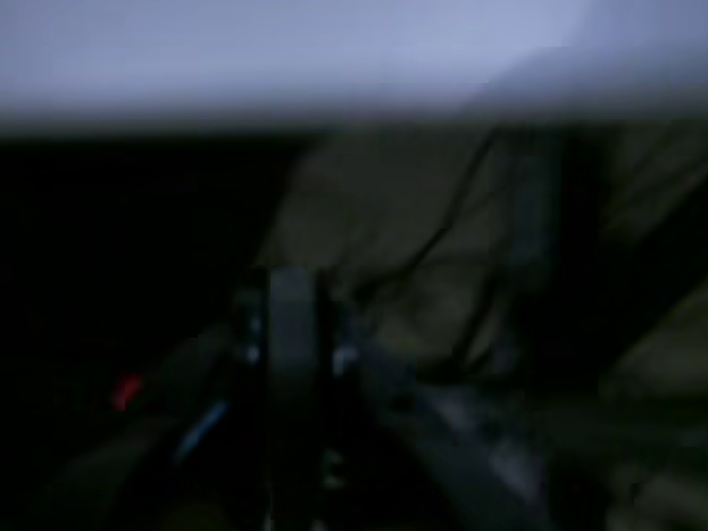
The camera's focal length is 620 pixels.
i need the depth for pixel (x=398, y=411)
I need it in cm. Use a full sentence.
In this image, the depth of pixel (x=398, y=411) is roughly 8.2 centimeters.
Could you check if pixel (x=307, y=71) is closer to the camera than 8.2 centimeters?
nope
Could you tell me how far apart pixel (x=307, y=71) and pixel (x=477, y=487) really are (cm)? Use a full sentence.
In the real scene, pixel (x=307, y=71) and pixel (x=477, y=487) are separated by 13.8 centimeters, point to point.
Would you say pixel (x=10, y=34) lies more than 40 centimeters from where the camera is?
nope
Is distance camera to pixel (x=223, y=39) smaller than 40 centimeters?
yep
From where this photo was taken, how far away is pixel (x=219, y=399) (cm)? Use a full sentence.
The z-distance from the camera to pixel (x=219, y=399) is 8.1 centimeters.
